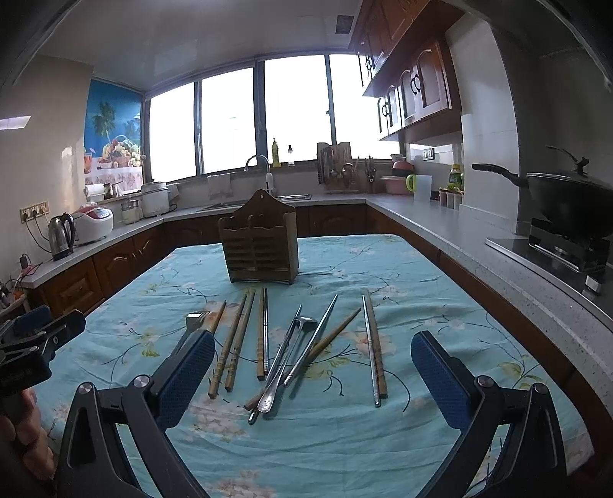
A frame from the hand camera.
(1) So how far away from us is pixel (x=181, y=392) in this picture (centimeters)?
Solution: 6.7 cm
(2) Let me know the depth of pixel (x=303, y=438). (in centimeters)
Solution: 16.5 cm
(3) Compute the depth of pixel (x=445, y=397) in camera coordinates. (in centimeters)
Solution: 6.7 cm
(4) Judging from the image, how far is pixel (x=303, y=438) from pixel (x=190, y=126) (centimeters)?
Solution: 257.4 cm
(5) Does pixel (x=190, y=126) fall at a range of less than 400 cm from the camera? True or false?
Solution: True
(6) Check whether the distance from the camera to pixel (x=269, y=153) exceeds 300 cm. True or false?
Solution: False
